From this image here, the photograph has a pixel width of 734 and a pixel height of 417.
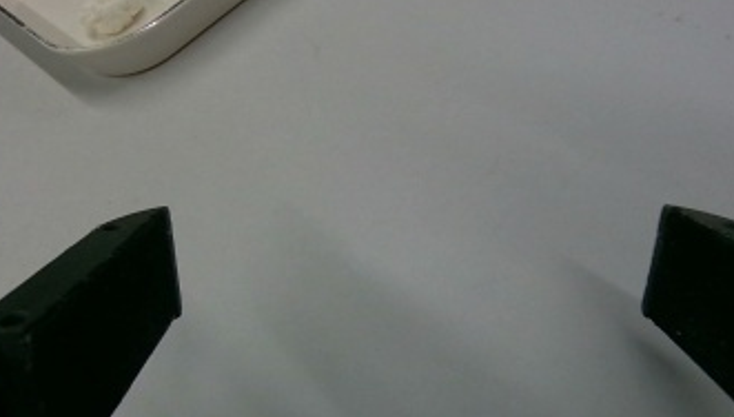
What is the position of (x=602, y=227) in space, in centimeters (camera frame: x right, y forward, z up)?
(5.7, 11.7, -0.4)

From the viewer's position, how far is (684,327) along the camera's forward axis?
80 mm

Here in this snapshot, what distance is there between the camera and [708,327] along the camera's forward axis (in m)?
0.07

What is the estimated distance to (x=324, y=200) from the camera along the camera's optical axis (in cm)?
13.3

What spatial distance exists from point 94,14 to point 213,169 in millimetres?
94

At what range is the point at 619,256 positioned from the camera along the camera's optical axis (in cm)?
11.3

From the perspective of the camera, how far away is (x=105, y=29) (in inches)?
7.17

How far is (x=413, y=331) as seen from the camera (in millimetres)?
111

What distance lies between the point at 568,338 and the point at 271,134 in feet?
0.33

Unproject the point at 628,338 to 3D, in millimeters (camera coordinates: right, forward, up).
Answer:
(56, 103, -27)

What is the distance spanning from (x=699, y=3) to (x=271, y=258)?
15.6 centimetres

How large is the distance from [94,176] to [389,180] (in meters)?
0.10

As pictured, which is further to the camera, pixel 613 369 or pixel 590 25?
pixel 590 25

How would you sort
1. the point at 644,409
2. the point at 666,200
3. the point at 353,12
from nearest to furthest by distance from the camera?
the point at 644,409 → the point at 666,200 → the point at 353,12

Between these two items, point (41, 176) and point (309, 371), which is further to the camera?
point (41, 176)

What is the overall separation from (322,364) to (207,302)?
35mm

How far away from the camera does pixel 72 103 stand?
173 mm

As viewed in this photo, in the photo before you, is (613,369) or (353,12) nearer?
(613,369)

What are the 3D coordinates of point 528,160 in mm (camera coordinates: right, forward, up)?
(44, 130, 13)

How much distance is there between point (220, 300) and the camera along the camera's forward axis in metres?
0.12

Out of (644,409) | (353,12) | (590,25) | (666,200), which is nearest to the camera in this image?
(644,409)

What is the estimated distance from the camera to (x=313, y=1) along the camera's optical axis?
183 mm

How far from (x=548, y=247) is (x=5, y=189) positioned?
0.548ft
